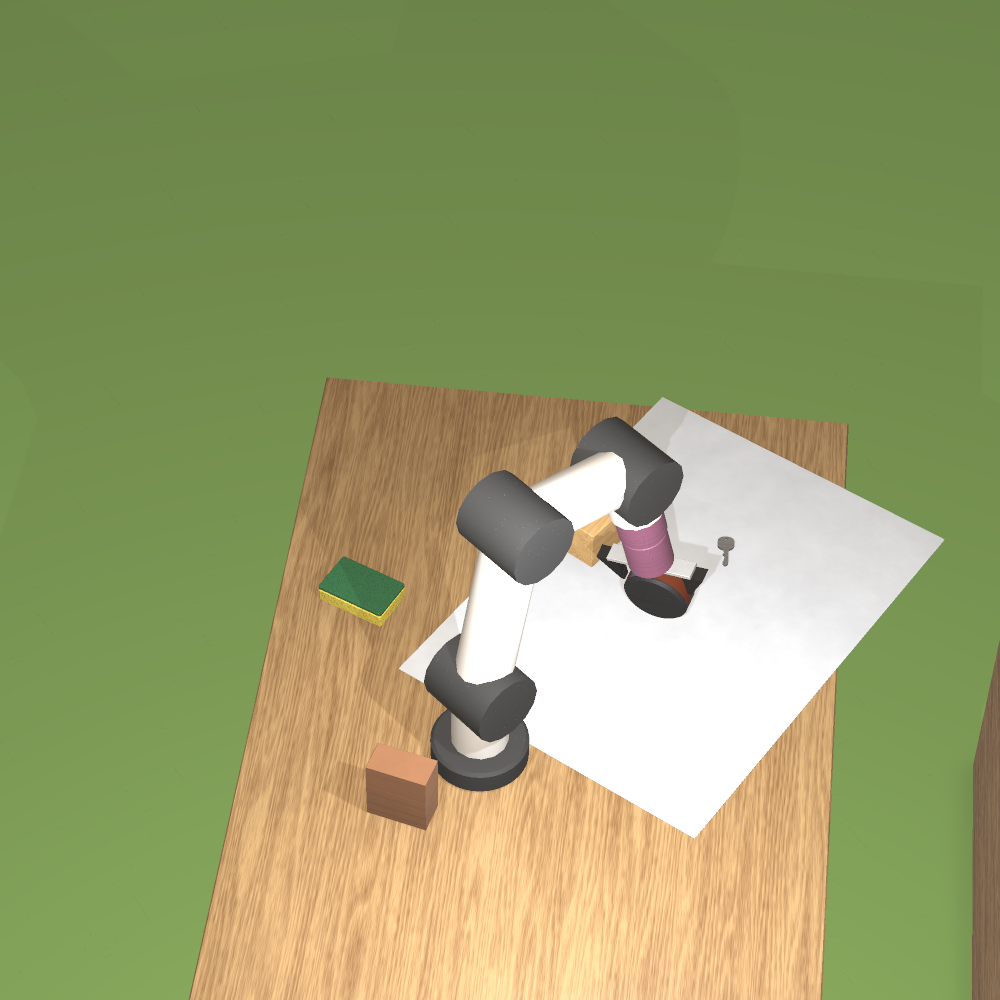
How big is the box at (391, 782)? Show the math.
True span ~ 9.1 cm
Edge pixels: (366, 775), (437, 797)
Span in pixels = sqrt((437 - 366)**2 + (797 - 775)**2) = 74 px
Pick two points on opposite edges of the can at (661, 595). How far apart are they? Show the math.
True span ~ 8.5 cm
Edge pixels: (624, 586), (689, 602)
Span in pixels = sqrt((689 - 624)**2 + (602 - 586)**2) = 67 px
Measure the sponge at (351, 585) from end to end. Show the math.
True span ~ 10.1 cm
Edge pixels: (327, 575), (395, 606)
Span in pixels = sqrt((395 - 327)**2 + (606 - 575)**2) = 75 px
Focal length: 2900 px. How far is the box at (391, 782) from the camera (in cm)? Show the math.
Distance = focal length * true span / span in pixels = 2900 * 9.1 / 74 = 356.6 cm
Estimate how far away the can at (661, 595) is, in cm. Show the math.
Distance = focal length * true span / span in pixels = 2900 * 8.5 / 67 = 367.9 cm
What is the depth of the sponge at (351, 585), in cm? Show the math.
Distance = focal length * true span / span in pixels = 2900 * 10.1 / 75 = 390.5 cm
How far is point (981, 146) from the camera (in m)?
5.489
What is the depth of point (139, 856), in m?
4.348
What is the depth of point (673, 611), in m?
3.631
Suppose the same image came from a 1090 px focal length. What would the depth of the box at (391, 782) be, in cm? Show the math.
Distance = focal length * true span / span in pixels = 1090 * 9.1 / 74 = 134.0 cm
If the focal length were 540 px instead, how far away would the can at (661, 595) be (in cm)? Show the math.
Distance = focal length * true span / span in pixels = 540 * 8.5 / 67 = 68.5 cm
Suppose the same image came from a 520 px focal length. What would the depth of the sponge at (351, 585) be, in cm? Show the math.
Distance = focal length * true span / span in pixels = 520 * 10.1 / 75 = 70.0 cm
